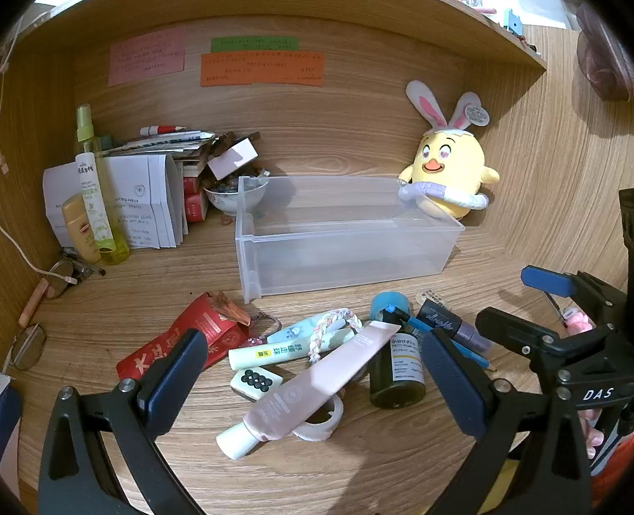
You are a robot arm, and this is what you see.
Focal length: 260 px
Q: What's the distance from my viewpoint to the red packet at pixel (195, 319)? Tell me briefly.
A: Somewhere near 19.8 cm.
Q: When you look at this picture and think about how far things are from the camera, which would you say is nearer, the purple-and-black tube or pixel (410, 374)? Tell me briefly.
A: pixel (410, 374)
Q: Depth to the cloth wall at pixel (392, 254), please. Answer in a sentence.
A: I don't see any cloth wall in this image.
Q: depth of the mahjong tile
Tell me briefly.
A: 16.7 cm, roughly.
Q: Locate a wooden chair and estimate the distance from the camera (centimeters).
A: There isn't a wooden chair in this view.
